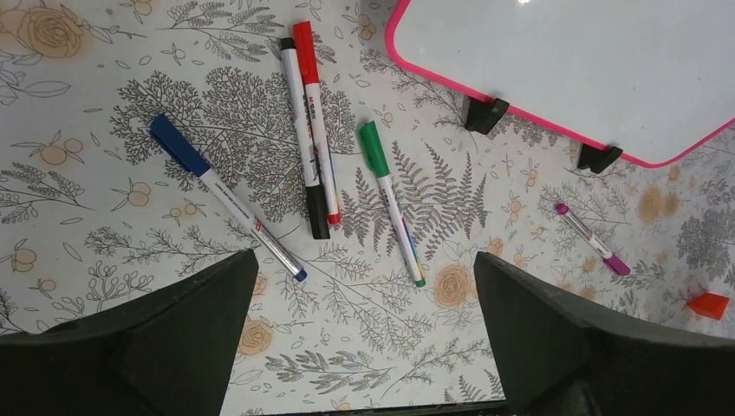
Of pixel (692, 212) and pixel (452, 237), the shallower in depth is pixel (452, 237).
The distance between the lens and pixel (712, 251) is 0.511 m.
From the look of it, pixel (19, 215) is 0.208 m from the camera.
Seen from the camera, pixel (656, 75) lies at a depth of 0.297 m.
The 3D distance between pixel (452, 237) and pixel (126, 256) comes to 0.246 m.
Looking through the camera, pixel (356, 381) is about 0.310 m away.
The camera sees pixel (126, 256) at a depth of 0.231 m.
Pixel (19, 215) and pixel (656, 75) are 0.452 m apart.
